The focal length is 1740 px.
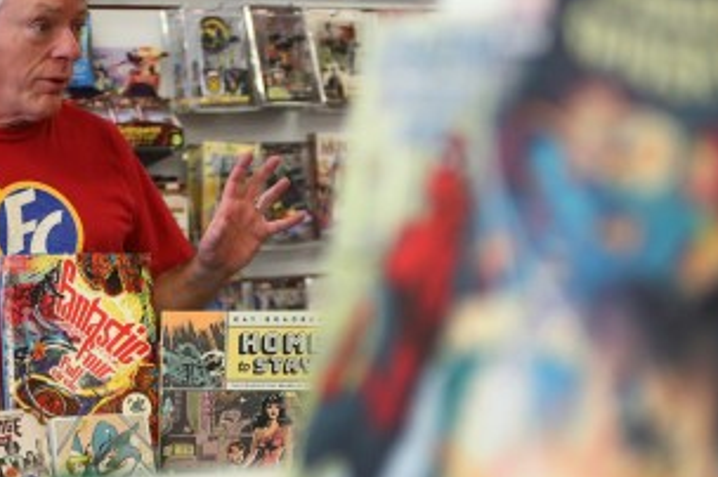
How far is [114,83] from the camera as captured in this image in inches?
174

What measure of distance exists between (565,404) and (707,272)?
0.10 metres

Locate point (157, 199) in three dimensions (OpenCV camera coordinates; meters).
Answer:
(-0.41, -0.08, 3.50)

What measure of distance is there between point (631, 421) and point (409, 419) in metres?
0.14

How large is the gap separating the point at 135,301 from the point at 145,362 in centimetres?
10

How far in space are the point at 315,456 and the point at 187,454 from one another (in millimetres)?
1655

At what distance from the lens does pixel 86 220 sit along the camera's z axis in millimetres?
3273

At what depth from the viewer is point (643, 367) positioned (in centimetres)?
73

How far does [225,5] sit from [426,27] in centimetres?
375

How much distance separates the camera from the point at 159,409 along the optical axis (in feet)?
8.35

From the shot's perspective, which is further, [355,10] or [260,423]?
[355,10]

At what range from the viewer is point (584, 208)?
768 mm

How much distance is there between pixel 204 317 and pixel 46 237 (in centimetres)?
75

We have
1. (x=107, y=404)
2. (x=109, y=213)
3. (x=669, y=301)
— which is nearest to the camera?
(x=669, y=301)

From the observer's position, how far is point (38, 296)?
2507mm

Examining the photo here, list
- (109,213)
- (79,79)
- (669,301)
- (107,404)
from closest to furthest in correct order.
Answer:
(669,301) → (107,404) → (109,213) → (79,79)

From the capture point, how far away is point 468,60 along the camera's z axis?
0.83 meters

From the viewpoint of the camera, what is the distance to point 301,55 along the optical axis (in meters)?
4.63

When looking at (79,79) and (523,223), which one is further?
(79,79)

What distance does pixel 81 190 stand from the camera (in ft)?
10.8

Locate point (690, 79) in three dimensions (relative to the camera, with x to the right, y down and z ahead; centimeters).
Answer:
(14, -7, 73)

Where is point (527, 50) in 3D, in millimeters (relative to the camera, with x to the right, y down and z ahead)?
(76, -85, 799)
